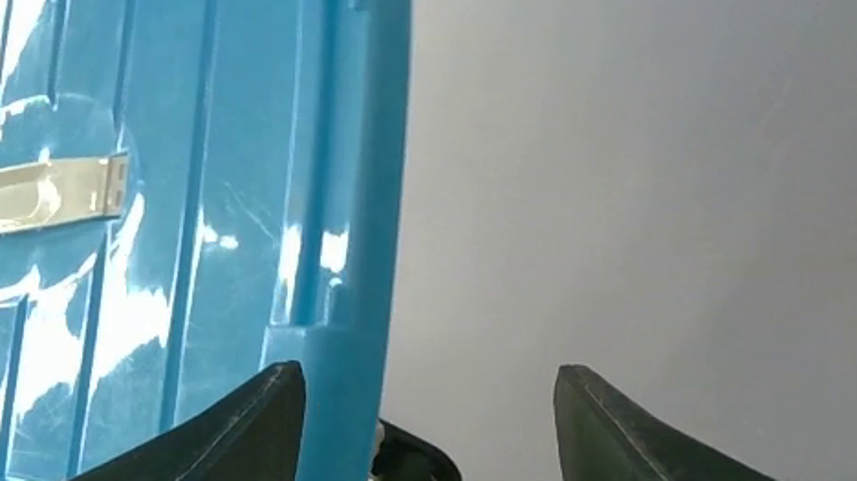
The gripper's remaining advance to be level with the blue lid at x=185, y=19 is 6.0 in.
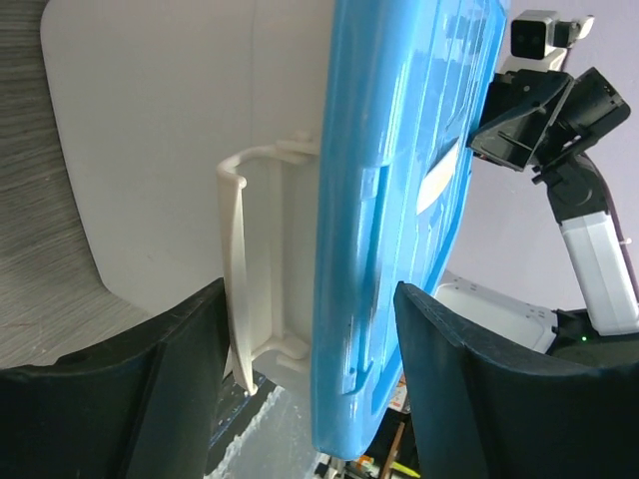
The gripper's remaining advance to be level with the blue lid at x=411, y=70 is 1.0 in.
